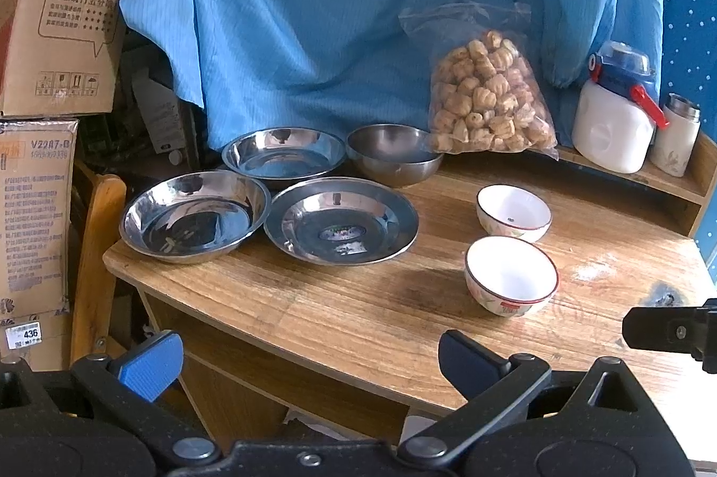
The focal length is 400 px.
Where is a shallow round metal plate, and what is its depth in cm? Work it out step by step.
Pixel: (328, 221)
Edge pixels: (265, 221), (418, 221)
Apparent span = 418 − 265 = 153 px
Actual span ≈ 15.2 cm
Distance from the camera = focal length × actual span ÷ apparent span = 400 × 15.2 ÷ 153 = 39.7 cm
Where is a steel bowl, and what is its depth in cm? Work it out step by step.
Pixel: (192, 218)
Edge pixels: (126, 242), (269, 191)
Apparent span = √((269 − 126)² + (242 − 191)²) = 152 px
Actual span ≈ 16.0 cm
Distance from the camera = focal length × actual span ÷ apparent span = 400 × 16.0 ÷ 152 = 42.1 cm
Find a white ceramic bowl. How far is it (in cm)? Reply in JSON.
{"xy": [510, 276], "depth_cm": 32.7}
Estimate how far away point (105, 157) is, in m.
0.682
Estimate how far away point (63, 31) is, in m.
0.345
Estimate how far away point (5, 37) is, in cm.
29.3
